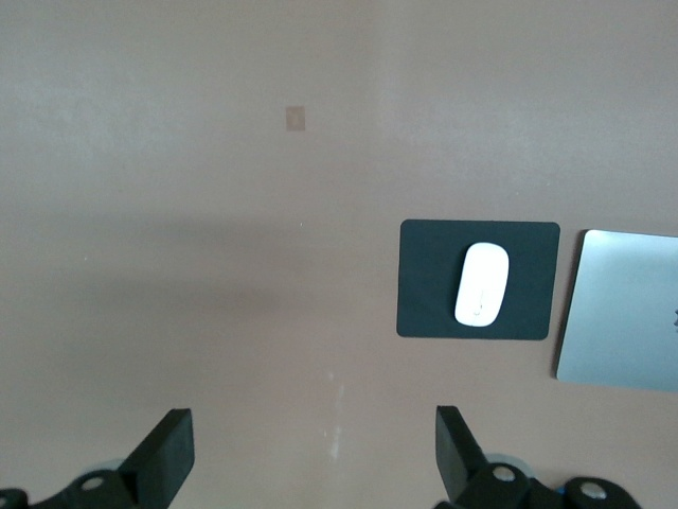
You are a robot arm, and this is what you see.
Scanning the photo from top to bottom, which of the mouse or the laptop would you reach first?
the mouse

To slide the laptop toward the mouse, which way do I push it, right or left, from the camera's view?
left

If you crop this photo from the bottom edge upward, is the laptop the last of the two to be cut away, compared with the mouse?
no

If sunlight bounced off a mirror at the laptop and landed on the mouse, which way in the frame would the reflected light travel, right or left?
left

